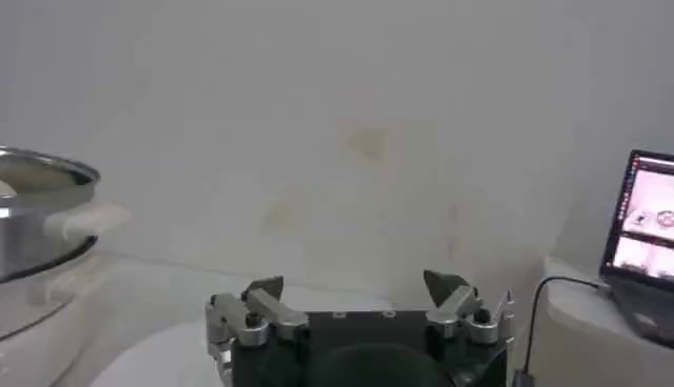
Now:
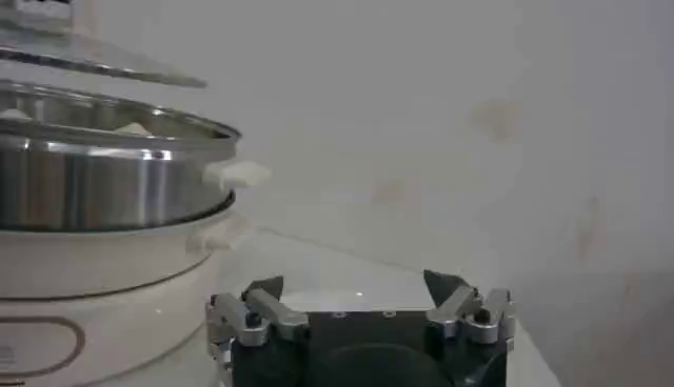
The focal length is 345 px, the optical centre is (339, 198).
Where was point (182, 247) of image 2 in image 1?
[25, 301]
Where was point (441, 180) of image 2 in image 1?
[324, 196]
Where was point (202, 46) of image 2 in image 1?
[66, 75]
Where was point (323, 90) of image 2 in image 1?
[203, 118]
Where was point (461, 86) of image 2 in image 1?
[332, 111]
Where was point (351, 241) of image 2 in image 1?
[245, 260]
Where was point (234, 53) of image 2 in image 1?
[104, 82]
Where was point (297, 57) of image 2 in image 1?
[173, 86]
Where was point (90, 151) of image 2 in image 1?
out of view
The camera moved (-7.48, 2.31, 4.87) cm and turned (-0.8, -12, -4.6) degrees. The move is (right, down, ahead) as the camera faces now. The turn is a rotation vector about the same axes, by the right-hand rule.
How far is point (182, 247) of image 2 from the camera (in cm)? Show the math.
Match in image 1: (25, 301)
Lens distortion: small
Without the rotation = (25, 301) rotated by (0.8, 12, 4.6) degrees = (132, 262)
Disparity in x = 132 - 182 = -50 px
Pixels from centre = 132 - 339 = -207 px
Depth = (focal length · move right - pixels from centre · move ahead) / disparity = (345 · (-7.48) - (-207) · 4.87) / (-50) = (-2580.6 - (-1008.09)) / (-50) = -1572.51 / (-50) = 31.5 cm
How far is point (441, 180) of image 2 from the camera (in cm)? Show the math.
Match in image 1: (324, 196)
Lens distortion: small
Without the rotation = (324, 196) rotated by (0.8, 12, 4.6) degrees = (397, 193)
Disparity in x = 397 - 441 = -44 px
Pixels from centre = 397 - 339 = 58 px
Depth = (focal length · move right - pixels from centre · move ahead) / disparity = (345 · (-7.48) - 58 · 4.87) / (-44) = (-2580.6 - 282.46) / (-44) = -2863.06 / (-44) = 65.1 cm
